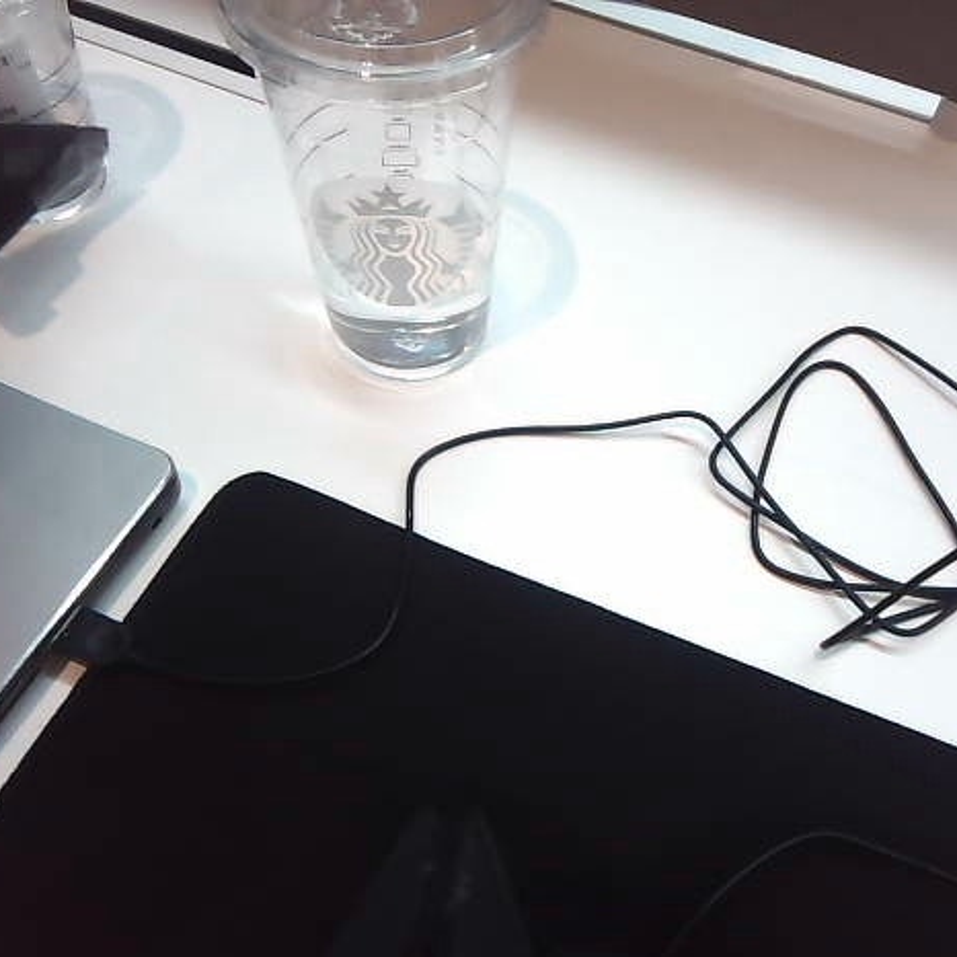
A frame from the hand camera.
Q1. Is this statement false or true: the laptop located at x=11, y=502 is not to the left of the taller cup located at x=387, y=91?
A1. False

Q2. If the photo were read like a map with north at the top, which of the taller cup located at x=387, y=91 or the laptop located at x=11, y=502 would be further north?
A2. The taller cup

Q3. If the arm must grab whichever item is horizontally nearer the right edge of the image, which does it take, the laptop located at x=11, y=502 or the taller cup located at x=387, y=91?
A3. The taller cup

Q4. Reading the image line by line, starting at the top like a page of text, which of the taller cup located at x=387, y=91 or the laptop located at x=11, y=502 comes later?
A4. The laptop

